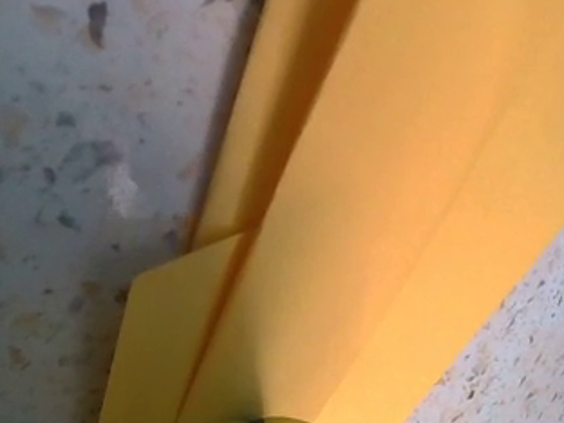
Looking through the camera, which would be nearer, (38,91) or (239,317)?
(38,91)

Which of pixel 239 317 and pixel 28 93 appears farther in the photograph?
pixel 239 317

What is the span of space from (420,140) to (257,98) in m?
0.03

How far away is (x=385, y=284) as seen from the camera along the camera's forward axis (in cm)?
10.0

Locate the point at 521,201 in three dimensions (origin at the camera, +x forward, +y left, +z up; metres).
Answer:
(0.122, -0.040, 0.002)

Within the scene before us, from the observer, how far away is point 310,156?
0.08 m

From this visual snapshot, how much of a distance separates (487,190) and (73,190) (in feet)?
0.23

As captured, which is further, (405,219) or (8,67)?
(405,219)

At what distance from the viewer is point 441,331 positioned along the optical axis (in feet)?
0.39

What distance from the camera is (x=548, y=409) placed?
0.572 ft

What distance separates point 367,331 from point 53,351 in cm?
4.9

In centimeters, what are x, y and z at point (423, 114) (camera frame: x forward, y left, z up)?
(9.0, -1.8, 1.2)

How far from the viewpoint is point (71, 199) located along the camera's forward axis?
0.06m

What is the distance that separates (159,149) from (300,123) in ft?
0.06

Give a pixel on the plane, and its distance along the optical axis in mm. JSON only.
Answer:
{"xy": [440, 105], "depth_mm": 92}

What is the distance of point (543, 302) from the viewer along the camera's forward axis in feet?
0.48

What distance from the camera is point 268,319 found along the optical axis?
0.08 meters

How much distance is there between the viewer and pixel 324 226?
0.09m
